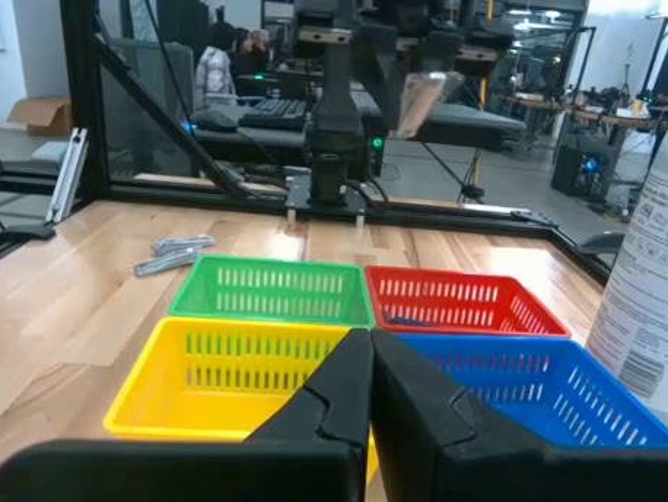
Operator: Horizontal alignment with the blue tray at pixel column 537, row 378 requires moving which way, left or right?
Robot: Right, that's it.
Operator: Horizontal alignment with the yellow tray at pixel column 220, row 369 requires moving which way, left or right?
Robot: Left, that's it.
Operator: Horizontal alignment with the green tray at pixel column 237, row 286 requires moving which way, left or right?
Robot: Left, that's it.
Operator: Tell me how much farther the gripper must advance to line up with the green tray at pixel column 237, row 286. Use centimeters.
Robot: 31.2 cm or so.
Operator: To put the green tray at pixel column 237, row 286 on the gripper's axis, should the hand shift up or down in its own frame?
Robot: You'd move down.
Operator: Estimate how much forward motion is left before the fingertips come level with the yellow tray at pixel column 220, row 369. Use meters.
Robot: Approximately 0.198 m.
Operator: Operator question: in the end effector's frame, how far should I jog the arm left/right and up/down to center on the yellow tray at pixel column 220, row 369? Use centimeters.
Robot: You'd move 9.1 cm left and 13.5 cm down.
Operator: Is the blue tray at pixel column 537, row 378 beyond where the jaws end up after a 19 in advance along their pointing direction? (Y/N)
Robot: N
